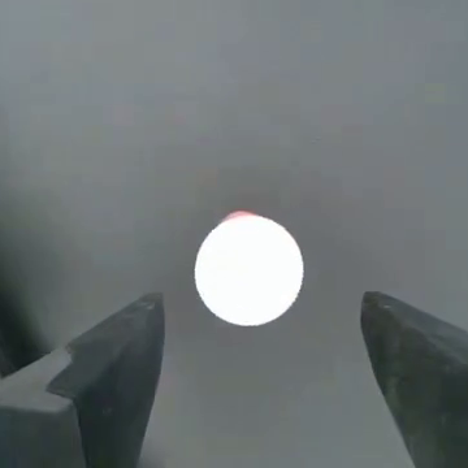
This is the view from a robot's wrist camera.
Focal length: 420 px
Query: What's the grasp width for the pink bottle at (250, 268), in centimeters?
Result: approximately 2.7 centimeters
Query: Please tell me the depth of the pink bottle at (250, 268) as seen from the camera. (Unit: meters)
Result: approximately 0.103 meters
